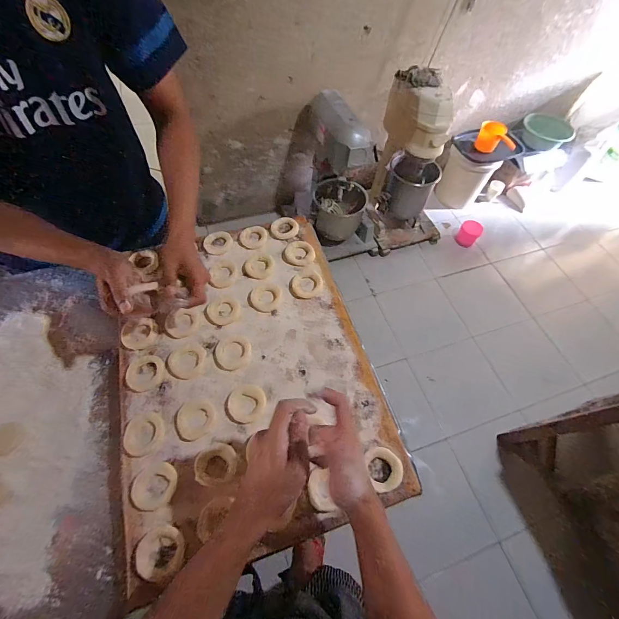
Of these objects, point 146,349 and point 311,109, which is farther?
point 311,109

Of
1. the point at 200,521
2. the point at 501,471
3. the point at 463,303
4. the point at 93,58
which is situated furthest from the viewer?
the point at 463,303

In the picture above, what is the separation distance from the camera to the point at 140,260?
665 mm

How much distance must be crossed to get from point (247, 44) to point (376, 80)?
26.34 inches

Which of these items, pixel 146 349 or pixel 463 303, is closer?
pixel 146 349

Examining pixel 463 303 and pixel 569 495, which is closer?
pixel 569 495

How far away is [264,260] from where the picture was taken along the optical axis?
0.687 metres

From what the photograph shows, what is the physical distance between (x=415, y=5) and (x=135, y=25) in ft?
4.821

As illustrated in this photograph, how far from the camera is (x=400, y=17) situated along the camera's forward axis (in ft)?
4.747

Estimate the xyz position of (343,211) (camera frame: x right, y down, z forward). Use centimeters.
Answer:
(19.0, -54.6, 178.2)

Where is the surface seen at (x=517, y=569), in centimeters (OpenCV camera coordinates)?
(81.5, 101.8, 125.1)

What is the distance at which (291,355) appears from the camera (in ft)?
1.917

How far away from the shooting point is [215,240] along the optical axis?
70.7 centimetres

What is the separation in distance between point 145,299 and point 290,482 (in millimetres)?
353

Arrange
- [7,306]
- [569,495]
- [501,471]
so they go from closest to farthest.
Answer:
[7,306], [569,495], [501,471]

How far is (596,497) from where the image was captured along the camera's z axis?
1140mm

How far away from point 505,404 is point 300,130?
5.821ft

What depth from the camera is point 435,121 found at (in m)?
1.389

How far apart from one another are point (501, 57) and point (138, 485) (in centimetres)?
238.6

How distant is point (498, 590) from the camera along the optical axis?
1.271 metres

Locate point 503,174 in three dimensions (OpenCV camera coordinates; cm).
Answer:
(129.0, -89.9, 211.9)

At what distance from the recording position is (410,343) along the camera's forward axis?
6.316ft

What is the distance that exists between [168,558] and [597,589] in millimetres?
1594
